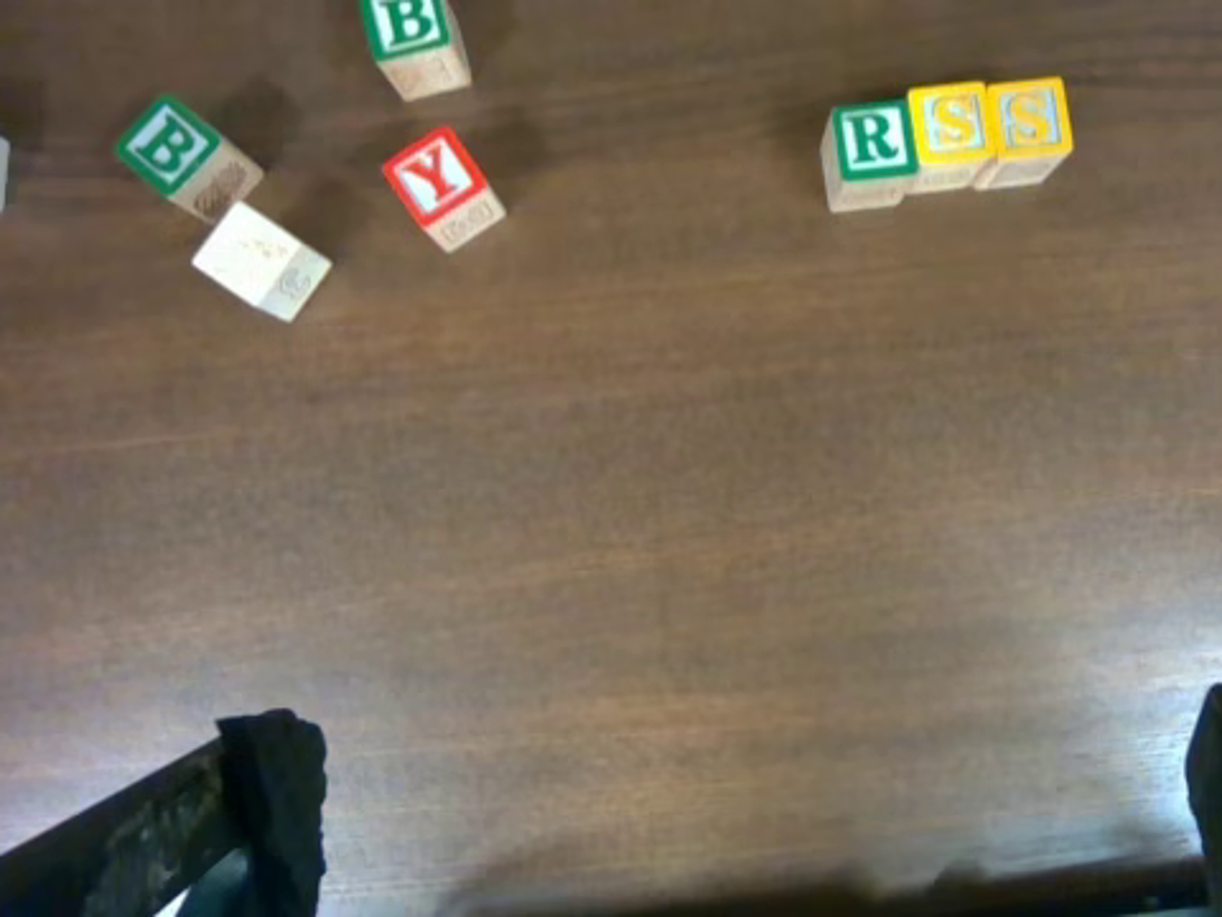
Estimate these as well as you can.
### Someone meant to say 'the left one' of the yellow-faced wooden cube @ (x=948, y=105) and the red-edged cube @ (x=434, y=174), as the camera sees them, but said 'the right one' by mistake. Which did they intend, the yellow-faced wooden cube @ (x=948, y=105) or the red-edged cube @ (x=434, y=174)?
the red-edged cube

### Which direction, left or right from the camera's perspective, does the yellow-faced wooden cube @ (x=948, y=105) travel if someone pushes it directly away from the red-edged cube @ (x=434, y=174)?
right

